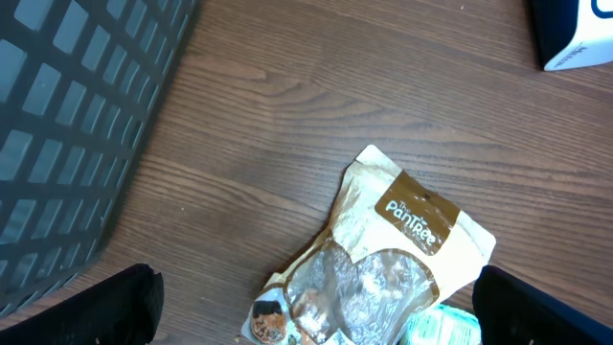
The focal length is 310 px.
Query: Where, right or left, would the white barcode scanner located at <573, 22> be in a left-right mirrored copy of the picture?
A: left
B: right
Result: A: left
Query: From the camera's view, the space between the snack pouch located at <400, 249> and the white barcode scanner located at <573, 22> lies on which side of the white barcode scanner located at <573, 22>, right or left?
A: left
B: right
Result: A: left
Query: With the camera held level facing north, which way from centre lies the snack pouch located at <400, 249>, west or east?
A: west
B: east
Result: B: east
